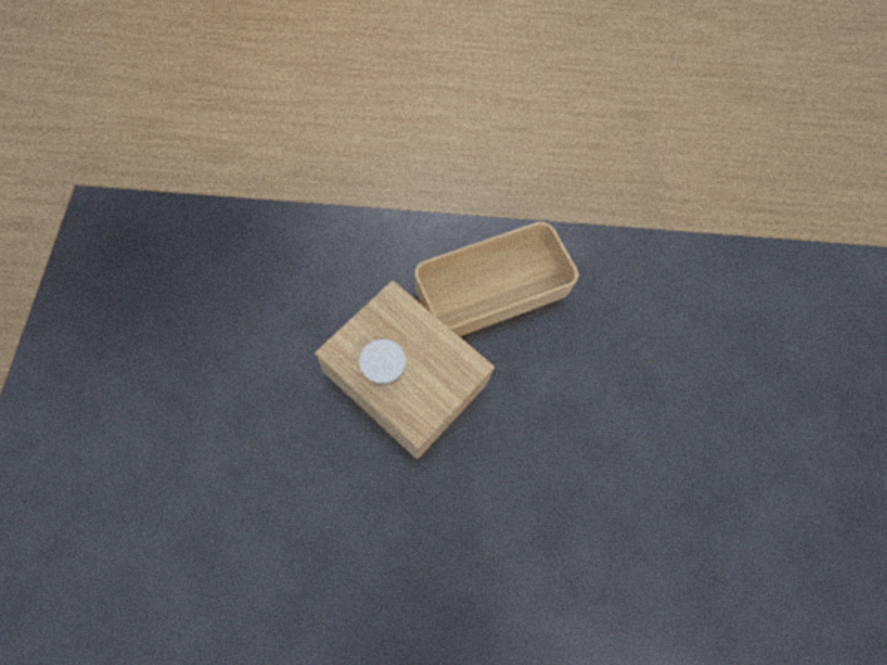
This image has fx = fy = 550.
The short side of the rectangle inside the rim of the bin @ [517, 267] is 10 centimetres.
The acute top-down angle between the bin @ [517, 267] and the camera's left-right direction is 23 deg.
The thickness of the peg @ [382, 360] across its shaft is 5 centimetres.
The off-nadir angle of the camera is 23 deg.
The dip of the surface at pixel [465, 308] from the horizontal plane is 0 deg.
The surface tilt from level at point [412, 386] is 0 deg.
